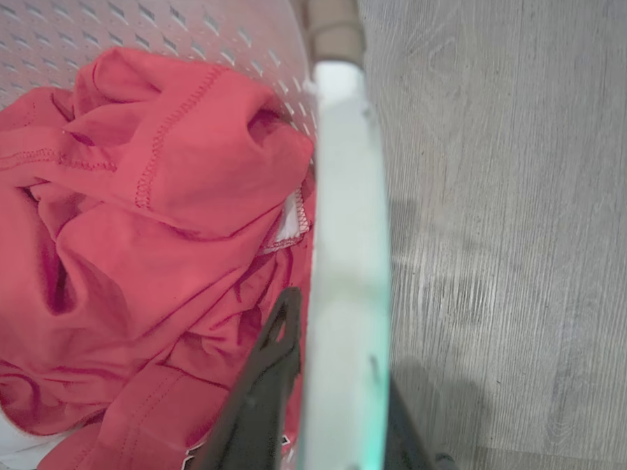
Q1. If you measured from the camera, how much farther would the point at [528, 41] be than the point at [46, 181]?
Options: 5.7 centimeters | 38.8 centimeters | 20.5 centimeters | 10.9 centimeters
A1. 20.5 centimeters

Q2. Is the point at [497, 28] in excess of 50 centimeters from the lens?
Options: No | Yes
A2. No

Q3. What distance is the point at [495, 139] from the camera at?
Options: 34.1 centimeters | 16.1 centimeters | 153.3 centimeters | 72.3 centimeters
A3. 34.1 centimeters

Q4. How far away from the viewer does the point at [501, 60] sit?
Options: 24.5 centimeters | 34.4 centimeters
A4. 34.4 centimeters

